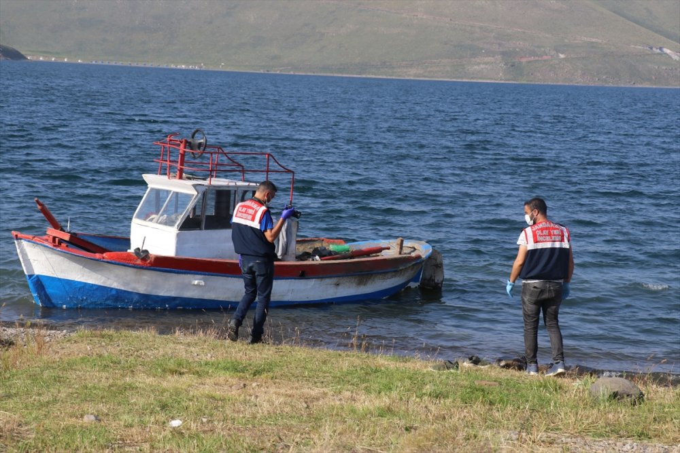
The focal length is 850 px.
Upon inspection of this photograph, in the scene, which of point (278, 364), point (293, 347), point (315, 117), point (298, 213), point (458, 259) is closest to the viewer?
point (278, 364)

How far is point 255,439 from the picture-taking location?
7.02m

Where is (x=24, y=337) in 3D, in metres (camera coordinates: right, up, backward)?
(-4.49, -1.59, -12.10)

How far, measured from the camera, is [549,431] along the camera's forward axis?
7.46 meters

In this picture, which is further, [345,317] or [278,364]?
[345,317]

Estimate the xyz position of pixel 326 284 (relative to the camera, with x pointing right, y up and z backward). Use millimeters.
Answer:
(-283, -1185, -17250)

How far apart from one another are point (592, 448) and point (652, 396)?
7.25ft

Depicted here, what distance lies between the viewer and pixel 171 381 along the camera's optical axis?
29.2ft

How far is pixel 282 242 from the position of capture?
14398 mm

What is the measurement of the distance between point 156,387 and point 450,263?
15.0 m

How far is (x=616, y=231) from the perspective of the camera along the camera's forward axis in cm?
2788

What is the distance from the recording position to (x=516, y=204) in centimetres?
3186

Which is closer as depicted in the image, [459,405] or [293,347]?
[459,405]

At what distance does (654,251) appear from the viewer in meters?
25.0

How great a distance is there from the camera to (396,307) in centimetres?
1834

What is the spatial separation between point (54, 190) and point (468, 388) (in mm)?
23517

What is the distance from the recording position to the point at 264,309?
11.6 m

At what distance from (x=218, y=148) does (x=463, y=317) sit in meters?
6.11

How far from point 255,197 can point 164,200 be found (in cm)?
520

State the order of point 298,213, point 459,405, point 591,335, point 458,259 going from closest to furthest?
point 459,405, point 298,213, point 591,335, point 458,259

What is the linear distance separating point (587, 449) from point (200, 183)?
1037 centimetres

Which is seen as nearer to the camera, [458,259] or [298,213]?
[298,213]

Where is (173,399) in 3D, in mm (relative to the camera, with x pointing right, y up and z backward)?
(-1577, -1644, -8070)
